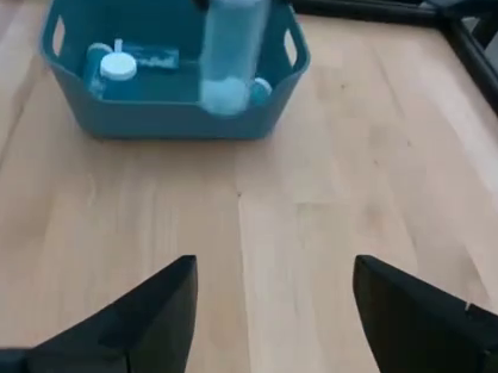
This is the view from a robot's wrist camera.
Input: Suppose a hand presses on the camera-view right side of the white cap near x=118, y=62 and shoves it sideways; will the white cap near x=118, y=62 go toward the gripper or away from the gripper?
A: away from the gripper
B: toward the gripper
Output: A
Input: Which half of the photo, left or right, would you crop off to get rid of the part of the teal bin near x=149, y=16?
A: right
B: left
Output: B
Input: The teal bin near x=149, y=16 gets reached by a sideways scan starting at the image centre if the scan goes which way, left or right?
A: left
B: right
Output: A
